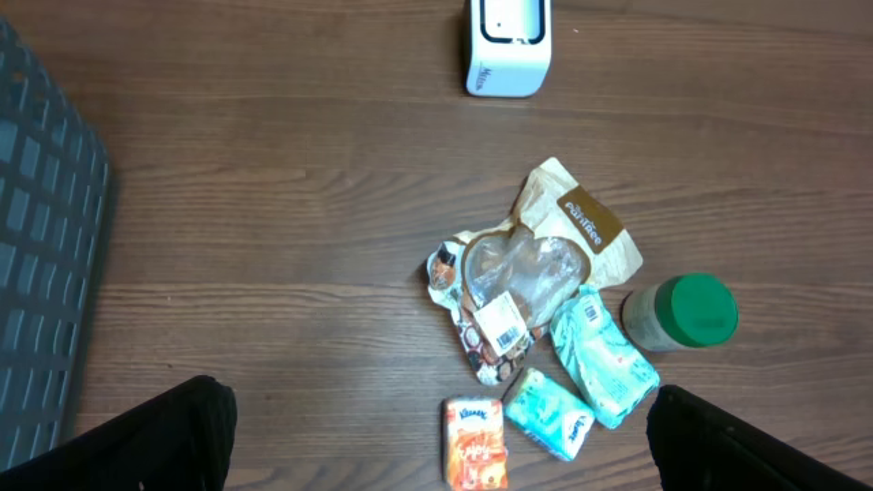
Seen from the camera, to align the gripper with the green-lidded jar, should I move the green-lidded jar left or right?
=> left
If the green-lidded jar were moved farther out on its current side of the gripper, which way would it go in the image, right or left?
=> right
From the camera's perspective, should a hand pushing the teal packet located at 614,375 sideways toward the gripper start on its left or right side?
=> right
